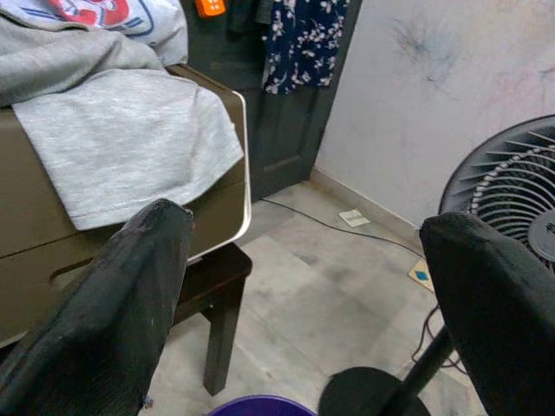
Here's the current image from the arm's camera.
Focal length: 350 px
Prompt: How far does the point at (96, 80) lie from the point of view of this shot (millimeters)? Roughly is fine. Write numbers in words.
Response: Three hundred thirty-three millimetres

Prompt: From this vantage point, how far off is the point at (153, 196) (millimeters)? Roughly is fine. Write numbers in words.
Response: Three hundred forty-three millimetres

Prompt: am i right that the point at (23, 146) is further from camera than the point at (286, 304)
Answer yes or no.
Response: No

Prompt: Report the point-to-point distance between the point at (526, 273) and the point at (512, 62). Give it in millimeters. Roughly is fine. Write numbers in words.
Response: One thousand three hundred thirty-eight millimetres

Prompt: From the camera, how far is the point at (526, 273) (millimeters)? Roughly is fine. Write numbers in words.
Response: Sixty-six millimetres

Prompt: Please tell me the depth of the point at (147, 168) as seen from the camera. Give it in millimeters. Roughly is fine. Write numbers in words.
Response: Three hundred thirty-eight millimetres

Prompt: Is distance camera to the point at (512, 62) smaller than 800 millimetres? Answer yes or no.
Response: No

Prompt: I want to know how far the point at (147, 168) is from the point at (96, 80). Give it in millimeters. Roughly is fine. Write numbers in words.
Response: Ninety-seven millimetres

